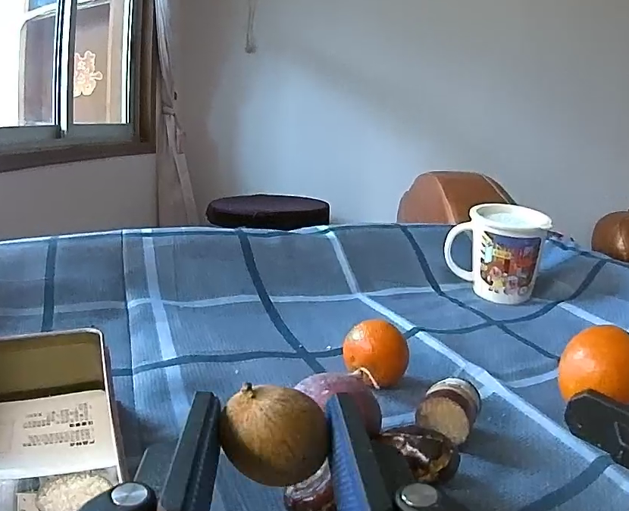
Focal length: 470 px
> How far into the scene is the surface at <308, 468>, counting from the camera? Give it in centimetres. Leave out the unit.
10.3
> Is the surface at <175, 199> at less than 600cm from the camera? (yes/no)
yes
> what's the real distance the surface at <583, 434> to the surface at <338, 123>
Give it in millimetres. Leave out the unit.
2574
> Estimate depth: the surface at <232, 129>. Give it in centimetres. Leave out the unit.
265.6
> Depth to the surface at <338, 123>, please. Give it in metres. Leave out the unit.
2.577
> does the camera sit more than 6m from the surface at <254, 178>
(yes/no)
no
